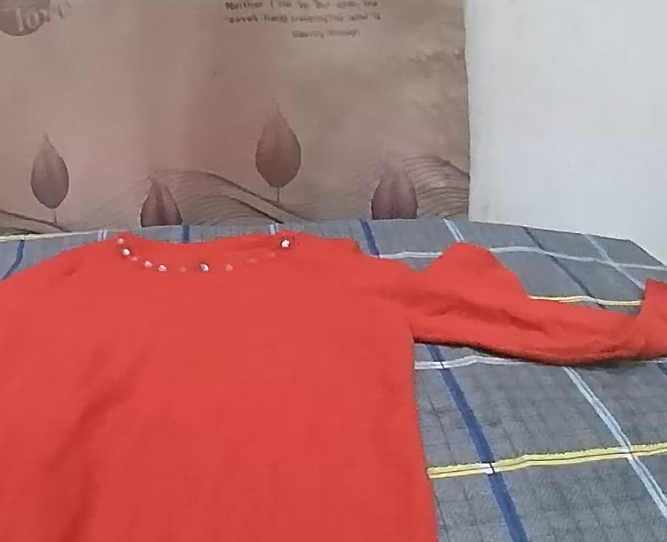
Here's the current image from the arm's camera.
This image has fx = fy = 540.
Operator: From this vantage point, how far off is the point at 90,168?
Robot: 62.8 centimetres
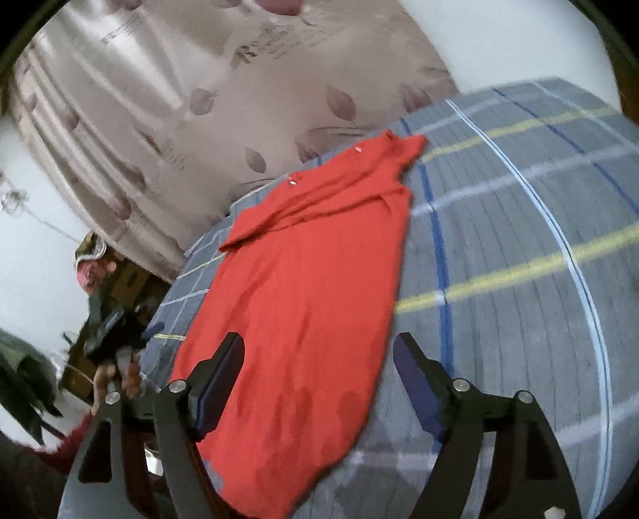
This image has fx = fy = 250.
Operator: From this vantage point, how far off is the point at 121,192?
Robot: 72.3 centimetres
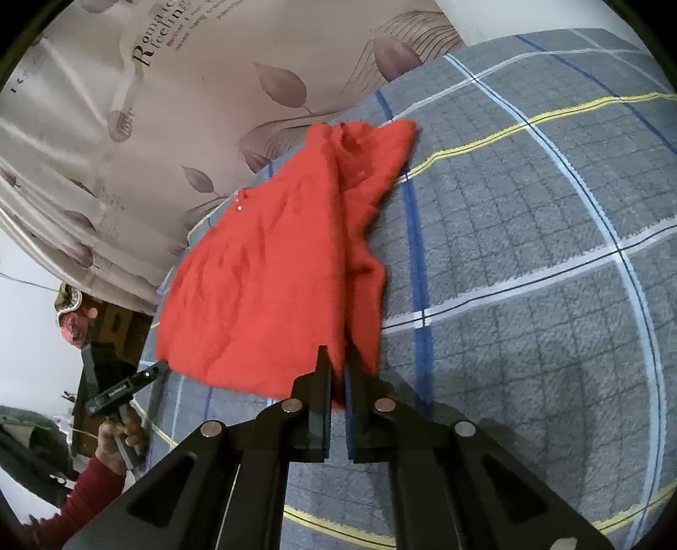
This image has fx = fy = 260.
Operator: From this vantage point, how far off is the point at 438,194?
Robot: 14.9 centimetres
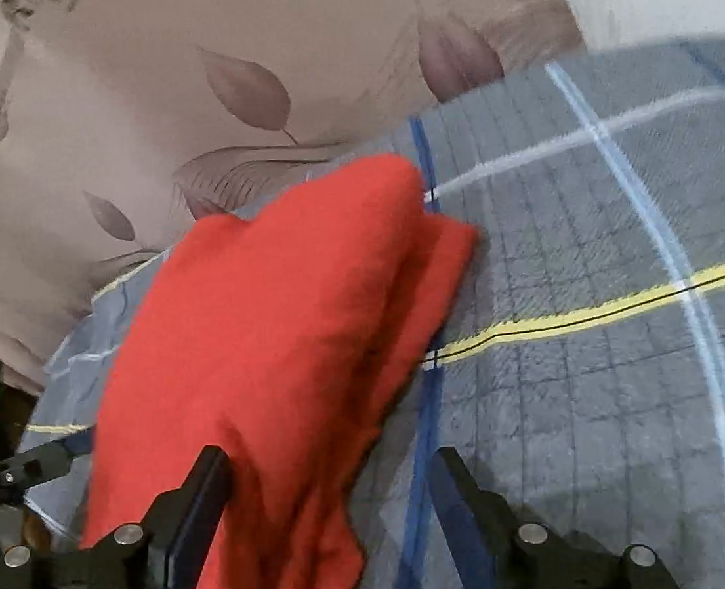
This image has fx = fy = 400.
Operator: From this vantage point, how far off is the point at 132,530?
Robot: 6.4 centimetres
